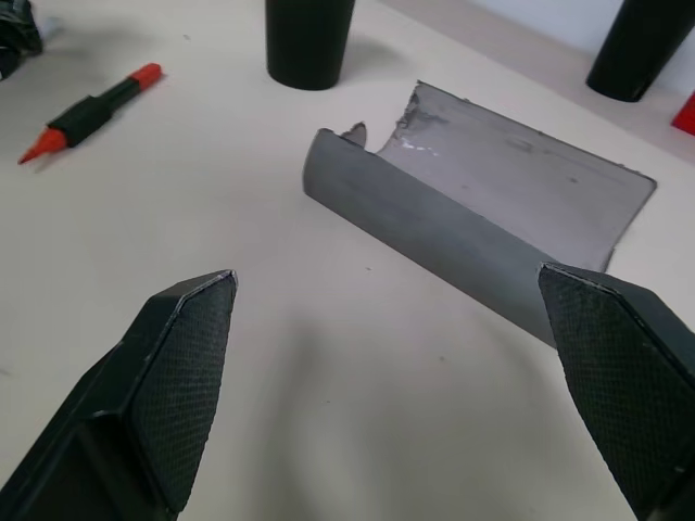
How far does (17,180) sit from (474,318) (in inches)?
8.78

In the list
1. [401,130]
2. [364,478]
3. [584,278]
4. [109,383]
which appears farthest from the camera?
[401,130]

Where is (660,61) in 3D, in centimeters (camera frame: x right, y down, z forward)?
(31.9, -20.0, 42.8)

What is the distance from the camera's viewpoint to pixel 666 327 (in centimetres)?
6.5

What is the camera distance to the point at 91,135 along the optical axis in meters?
0.24

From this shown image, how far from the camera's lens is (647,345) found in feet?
0.21

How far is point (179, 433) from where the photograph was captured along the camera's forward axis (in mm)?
68

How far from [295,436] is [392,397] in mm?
36

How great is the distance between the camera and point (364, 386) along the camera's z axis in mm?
152

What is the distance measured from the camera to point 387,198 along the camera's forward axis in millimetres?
206

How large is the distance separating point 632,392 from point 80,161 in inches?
9.85

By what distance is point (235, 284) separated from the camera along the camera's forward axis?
102 millimetres

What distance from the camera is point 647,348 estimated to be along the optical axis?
0.210ft

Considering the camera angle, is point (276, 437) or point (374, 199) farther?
point (374, 199)

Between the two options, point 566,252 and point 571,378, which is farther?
point 566,252

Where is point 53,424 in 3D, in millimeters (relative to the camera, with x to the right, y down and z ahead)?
(-37, 21, 54)

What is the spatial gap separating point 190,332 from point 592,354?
73mm

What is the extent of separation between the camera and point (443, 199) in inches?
7.59

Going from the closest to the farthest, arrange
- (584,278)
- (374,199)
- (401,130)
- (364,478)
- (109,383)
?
(109,383), (584,278), (364,478), (374,199), (401,130)

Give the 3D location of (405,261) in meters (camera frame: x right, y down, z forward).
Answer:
(0.030, 0.001, 0.207)

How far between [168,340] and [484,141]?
247 mm

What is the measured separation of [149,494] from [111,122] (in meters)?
0.25

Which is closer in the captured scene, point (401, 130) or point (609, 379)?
point (609, 379)
